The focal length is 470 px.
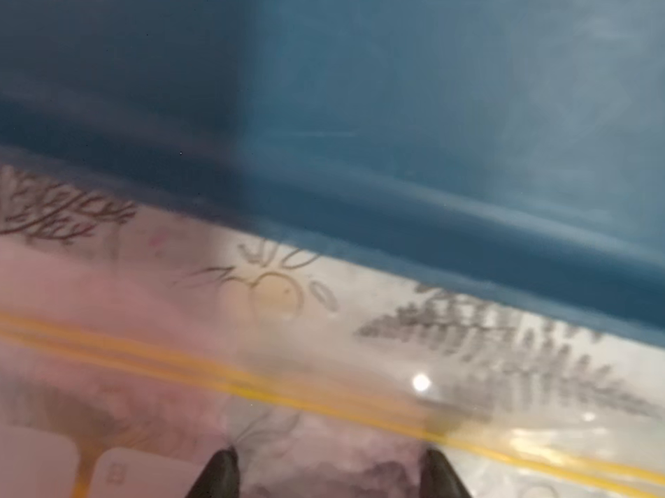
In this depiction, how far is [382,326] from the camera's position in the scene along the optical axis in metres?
0.086

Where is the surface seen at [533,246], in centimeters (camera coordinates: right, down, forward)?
(3.3, -0.1, 7.7)

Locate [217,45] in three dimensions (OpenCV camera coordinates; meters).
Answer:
(-0.018, -0.029, 0.069)

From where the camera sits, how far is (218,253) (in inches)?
3.30

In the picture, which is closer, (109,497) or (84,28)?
(84,28)

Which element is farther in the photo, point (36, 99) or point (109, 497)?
point (109, 497)

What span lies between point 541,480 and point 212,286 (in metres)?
0.072

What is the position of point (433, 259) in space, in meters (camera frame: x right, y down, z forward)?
(0.017, 0.001, 0.078)

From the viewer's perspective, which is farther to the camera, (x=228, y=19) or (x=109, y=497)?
(x=109, y=497)

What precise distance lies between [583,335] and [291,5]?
2.81 inches

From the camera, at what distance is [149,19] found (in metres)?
0.068

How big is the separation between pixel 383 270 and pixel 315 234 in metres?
0.013

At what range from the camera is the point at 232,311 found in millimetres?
88

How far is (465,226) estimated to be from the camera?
0.251 feet

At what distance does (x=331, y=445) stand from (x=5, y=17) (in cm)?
9.0

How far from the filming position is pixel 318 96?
71 mm

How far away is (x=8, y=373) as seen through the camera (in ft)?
0.323

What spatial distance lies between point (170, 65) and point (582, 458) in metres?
0.098

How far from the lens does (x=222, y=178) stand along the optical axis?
2.96 inches

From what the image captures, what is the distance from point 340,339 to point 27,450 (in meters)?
0.073

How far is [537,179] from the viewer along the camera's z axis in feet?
0.240
